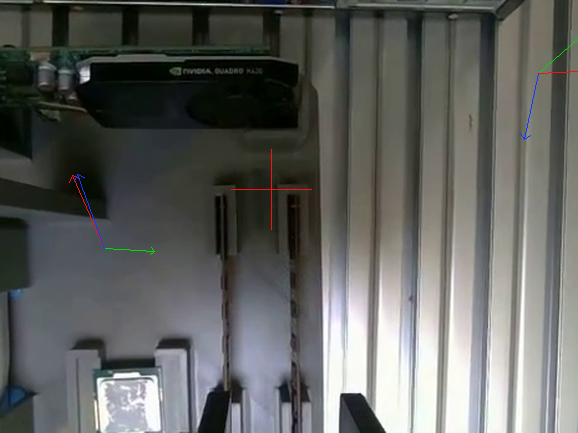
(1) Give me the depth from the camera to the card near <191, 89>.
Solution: ~19.9 centimetres
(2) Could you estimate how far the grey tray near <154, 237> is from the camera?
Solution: ~26.1 centimetres
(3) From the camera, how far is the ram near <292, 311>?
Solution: ~26.5 centimetres
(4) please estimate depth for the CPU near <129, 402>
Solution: ~24.7 centimetres
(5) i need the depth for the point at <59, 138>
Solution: ~26.0 centimetres
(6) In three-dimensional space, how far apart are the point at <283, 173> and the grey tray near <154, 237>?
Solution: ~7.8 centimetres
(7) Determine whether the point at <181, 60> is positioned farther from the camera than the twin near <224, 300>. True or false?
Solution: False
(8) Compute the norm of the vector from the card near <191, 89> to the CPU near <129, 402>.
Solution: ~16.3 centimetres
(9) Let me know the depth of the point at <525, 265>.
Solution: ~28.3 centimetres
